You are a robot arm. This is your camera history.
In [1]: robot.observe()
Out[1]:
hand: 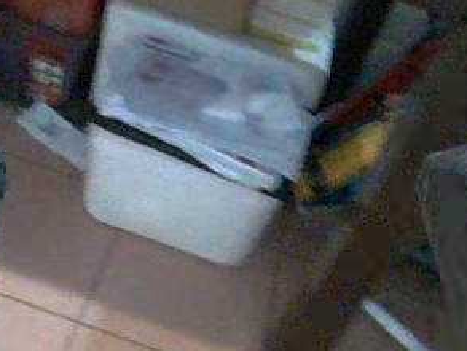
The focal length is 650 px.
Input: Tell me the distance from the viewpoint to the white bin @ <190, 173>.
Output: 948 millimetres.
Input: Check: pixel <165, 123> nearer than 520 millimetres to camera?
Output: Nope.
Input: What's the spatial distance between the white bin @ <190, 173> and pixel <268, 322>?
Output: 277 millimetres.
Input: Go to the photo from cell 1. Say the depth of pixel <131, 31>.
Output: 1066 millimetres.
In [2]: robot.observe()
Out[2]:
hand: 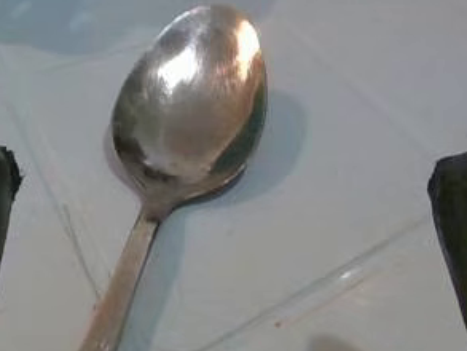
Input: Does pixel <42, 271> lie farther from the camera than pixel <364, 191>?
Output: Nope.
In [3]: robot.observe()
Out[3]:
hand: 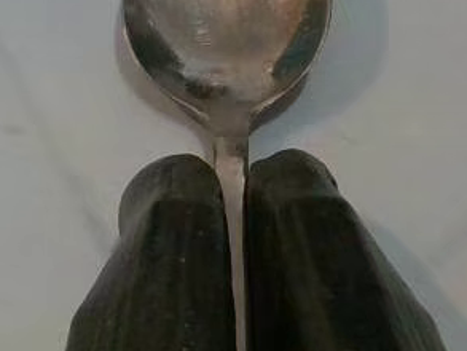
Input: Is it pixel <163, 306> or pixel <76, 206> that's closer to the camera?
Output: Pixel <163, 306>.
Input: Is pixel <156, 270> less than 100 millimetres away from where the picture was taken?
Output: Yep.
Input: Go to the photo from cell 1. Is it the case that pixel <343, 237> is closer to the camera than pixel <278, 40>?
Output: Yep.
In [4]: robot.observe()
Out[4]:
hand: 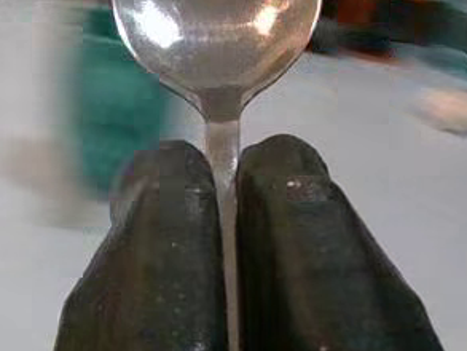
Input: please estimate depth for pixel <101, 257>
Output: 71 millimetres.
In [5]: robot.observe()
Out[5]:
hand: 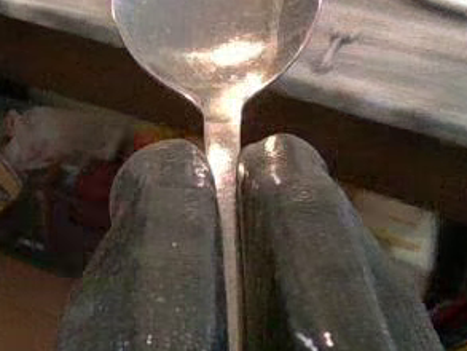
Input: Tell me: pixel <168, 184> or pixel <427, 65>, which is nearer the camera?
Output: Pixel <168, 184>.
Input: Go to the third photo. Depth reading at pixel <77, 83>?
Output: 126 millimetres.
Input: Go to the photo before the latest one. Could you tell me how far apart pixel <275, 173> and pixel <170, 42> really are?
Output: 48 millimetres.
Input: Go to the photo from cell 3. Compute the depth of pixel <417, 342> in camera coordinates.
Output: 67 millimetres.
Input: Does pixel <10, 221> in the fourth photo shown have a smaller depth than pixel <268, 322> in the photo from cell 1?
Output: Yep.
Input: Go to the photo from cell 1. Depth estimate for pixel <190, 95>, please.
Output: 960 millimetres.
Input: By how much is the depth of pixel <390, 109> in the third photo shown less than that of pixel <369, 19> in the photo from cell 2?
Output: 139 millimetres.
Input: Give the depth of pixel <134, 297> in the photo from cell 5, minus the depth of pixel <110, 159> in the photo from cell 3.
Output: -53 millimetres.
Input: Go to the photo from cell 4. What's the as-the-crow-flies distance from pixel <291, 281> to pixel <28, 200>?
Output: 340 millimetres.
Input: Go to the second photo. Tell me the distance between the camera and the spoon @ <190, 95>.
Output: 164 millimetres.
